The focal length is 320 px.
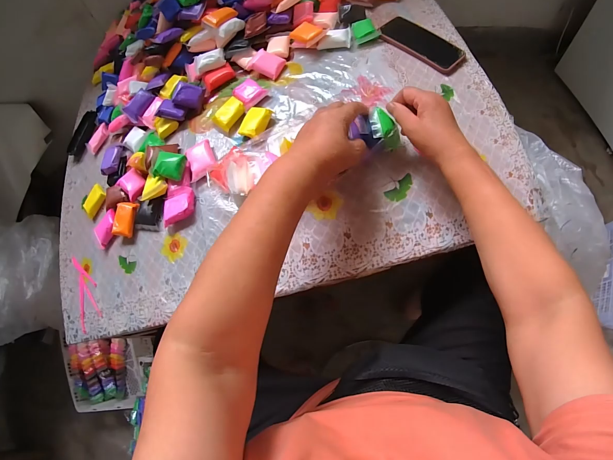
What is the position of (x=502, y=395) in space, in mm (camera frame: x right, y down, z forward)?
(244, 217, 318)

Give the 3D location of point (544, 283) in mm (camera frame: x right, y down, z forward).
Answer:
(211, 48, 227)

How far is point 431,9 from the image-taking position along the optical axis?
0.553 metres

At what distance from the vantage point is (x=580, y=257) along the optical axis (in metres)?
0.405

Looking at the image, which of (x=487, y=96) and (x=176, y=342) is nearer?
(x=176, y=342)

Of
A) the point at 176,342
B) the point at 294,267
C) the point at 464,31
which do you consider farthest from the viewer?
the point at 464,31

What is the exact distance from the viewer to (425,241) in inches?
16.40

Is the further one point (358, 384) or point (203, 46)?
point (203, 46)

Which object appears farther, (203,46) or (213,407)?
(203,46)

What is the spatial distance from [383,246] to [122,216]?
0.440m

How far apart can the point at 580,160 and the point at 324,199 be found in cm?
138.7

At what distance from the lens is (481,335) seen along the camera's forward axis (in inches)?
16.18

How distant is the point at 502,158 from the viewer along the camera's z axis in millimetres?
429

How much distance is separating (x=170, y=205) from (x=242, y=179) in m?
0.154

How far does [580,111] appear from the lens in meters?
1.126

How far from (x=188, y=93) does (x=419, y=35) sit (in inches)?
25.96

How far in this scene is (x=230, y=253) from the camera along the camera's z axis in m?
0.270

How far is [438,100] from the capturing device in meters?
0.344

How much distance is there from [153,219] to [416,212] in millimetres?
421

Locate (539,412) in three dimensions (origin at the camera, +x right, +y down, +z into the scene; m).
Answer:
(0.172, 0.143, 0.168)

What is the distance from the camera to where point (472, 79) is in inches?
18.81

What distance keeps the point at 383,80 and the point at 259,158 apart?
258 millimetres

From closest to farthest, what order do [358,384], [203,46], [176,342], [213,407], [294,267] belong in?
[213,407]
[176,342]
[358,384]
[294,267]
[203,46]
